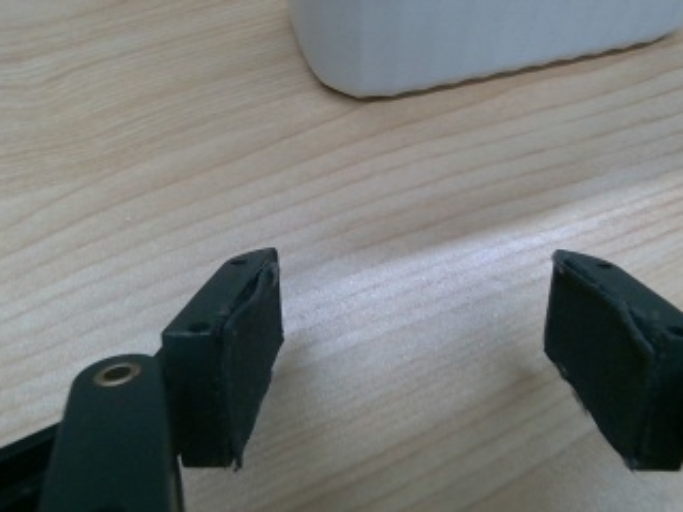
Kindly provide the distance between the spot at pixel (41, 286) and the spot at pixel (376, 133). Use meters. 0.102
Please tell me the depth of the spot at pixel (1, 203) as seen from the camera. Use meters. 0.137
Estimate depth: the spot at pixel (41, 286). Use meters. 0.123
